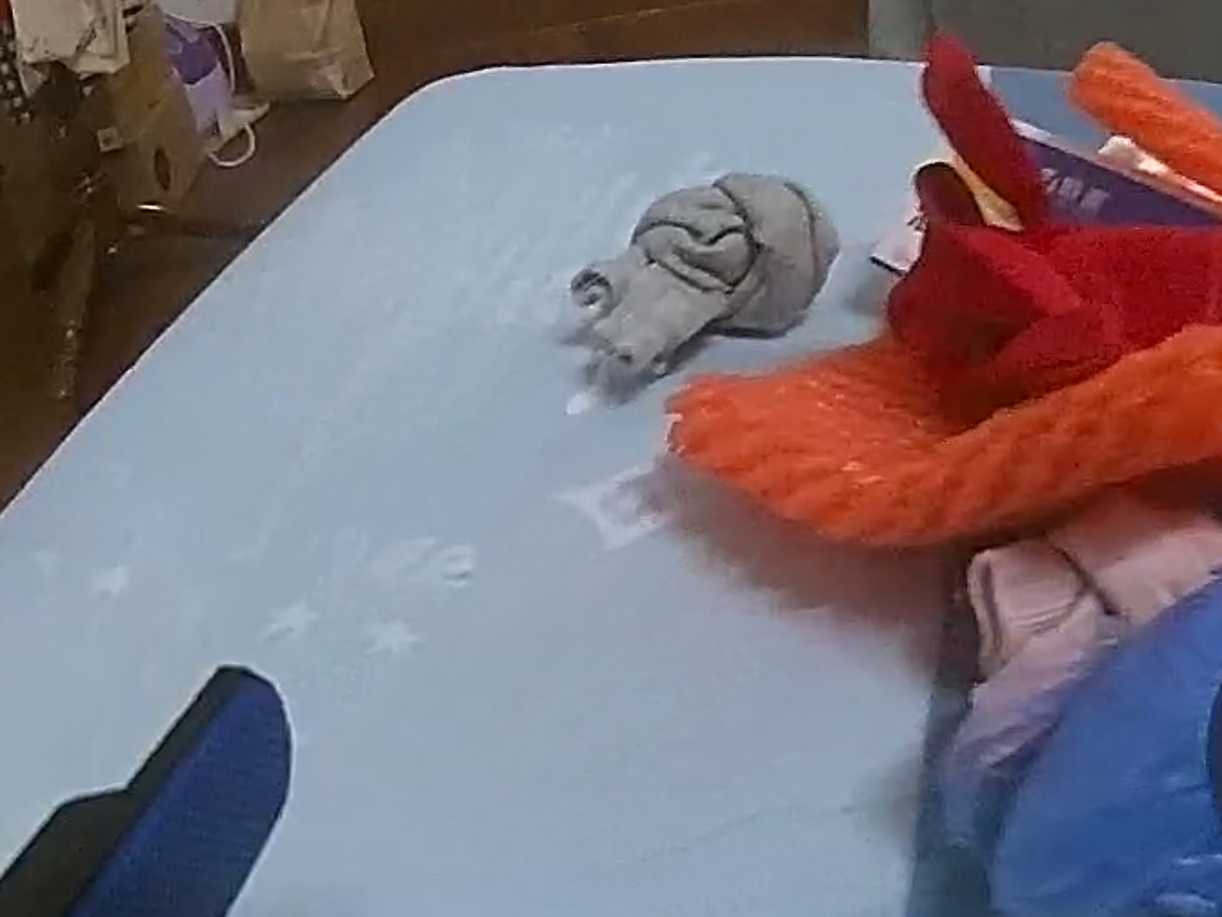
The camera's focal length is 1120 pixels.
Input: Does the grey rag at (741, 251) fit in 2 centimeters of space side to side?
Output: No.
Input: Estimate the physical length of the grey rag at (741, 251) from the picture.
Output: 7.3 centimeters.
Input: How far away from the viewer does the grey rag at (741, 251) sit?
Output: 31.1 centimeters.
